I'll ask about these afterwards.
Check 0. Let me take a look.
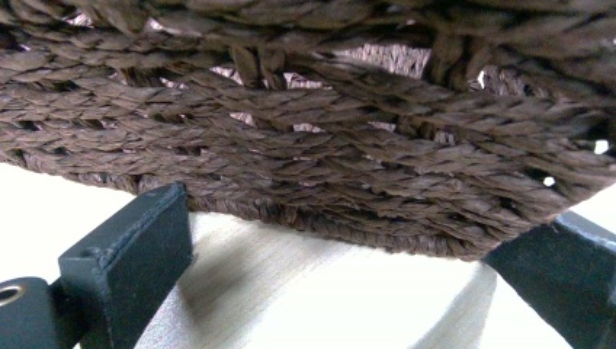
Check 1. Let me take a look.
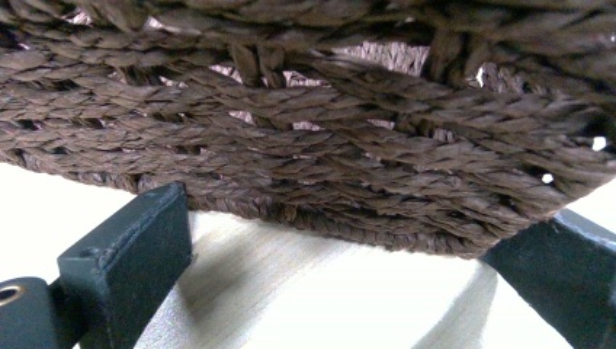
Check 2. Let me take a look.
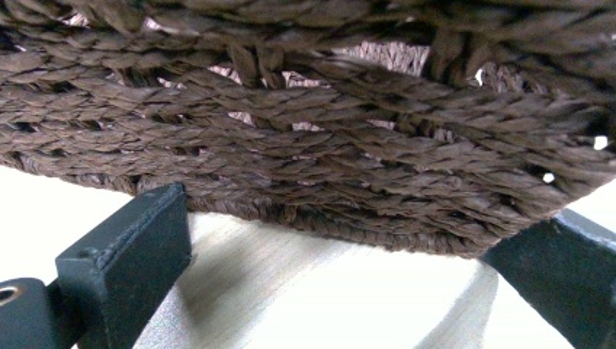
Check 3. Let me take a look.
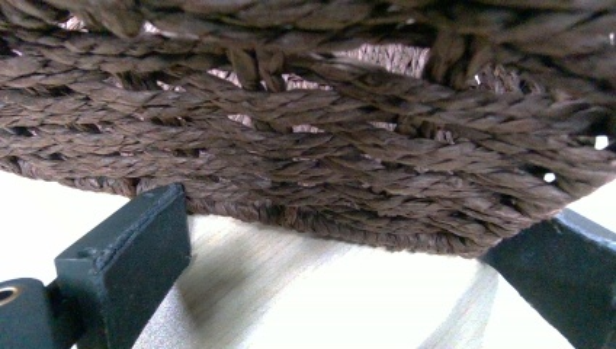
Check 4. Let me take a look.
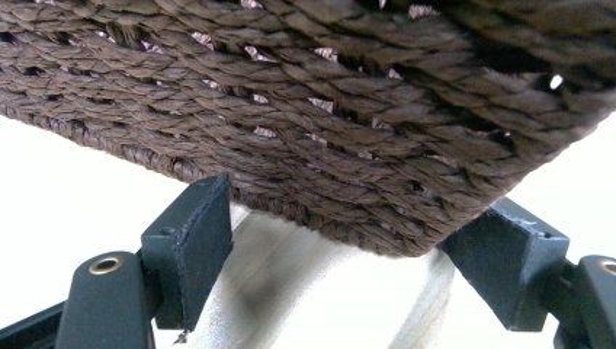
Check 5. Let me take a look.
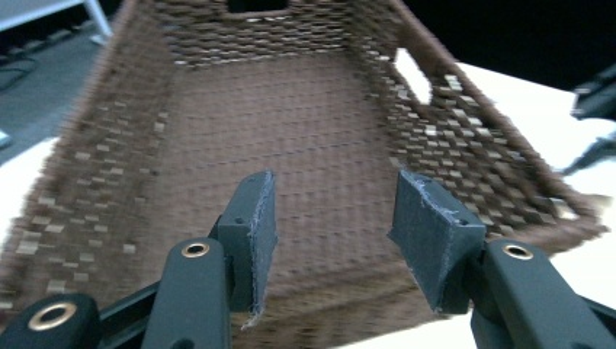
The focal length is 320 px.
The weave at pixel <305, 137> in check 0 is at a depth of 5.7 cm.
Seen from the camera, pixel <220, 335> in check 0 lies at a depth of 8.5 cm.
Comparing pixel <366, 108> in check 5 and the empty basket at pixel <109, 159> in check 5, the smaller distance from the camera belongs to the empty basket at pixel <109, 159> in check 5.
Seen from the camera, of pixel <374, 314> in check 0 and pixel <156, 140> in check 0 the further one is pixel <374, 314> in check 0.
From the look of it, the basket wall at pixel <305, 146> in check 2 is 6.0 cm from the camera.
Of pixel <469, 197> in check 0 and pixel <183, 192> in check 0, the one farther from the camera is pixel <183, 192> in check 0.
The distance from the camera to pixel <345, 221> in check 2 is 8.9 cm.
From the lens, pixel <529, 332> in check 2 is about 8.8 cm away.
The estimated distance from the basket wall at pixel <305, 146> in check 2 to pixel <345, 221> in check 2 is 3.6 cm.
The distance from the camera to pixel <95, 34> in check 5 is 193.4 cm.
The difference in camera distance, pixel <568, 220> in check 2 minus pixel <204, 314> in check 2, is -2.7 cm.
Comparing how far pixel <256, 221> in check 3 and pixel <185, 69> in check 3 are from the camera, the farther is pixel <256, 221> in check 3.
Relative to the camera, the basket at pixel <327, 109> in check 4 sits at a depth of 6.2 cm.
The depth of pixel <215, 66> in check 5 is 44.9 cm.
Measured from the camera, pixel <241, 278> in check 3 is 9.5 cm away.
